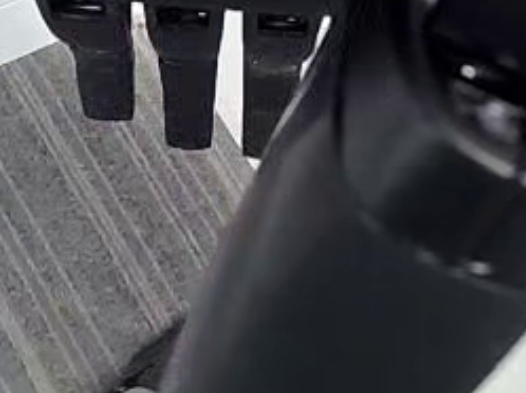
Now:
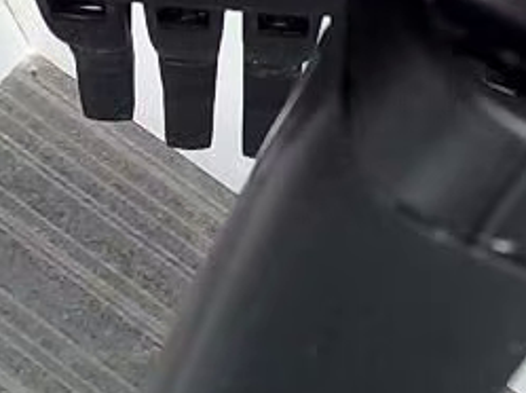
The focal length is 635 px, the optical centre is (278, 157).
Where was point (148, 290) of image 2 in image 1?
[160, 267]
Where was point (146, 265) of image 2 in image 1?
[168, 242]
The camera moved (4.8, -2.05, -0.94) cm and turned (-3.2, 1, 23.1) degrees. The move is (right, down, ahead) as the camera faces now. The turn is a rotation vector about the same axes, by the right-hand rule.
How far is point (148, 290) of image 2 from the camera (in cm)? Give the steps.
Match in image 1: (160, 267)
Lens distortion: small
Corrected for the turn = (160, 267) rotated by (3.2, -1, -23.1) degrees = (195, 271)
Parallax in x = 195 - 148 = 47 px
Pixels from centre = 195 - 278 = -83 px
Depth = (focal length · move right - pixels from centre · move ahead) / parallax = (635 · 4.8 - (-83) · (-0.94)) / 47 = (3048 - 78.02) / 47 = 2969.98 / 47 = 63.2 cm
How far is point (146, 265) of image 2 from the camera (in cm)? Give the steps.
Match in image 1: (168, 242)
Lens distortion: small
Corrected for the turn = (168, 242) rotated by (3.2, -1, -23.1) degrees = (193, 246)
Parallax in x = 193 - 146 = 47 px
Pixels from centre = 193 - 278 = -85 px
Depth = (focal length · move right - pixels from centre · move ahead) / parallax = (635 · 4.8 - (-85) · (-0.94)) / 47 = (3048 - 79.9) / 47 = 2968.1 / 47 = 63.2 cm
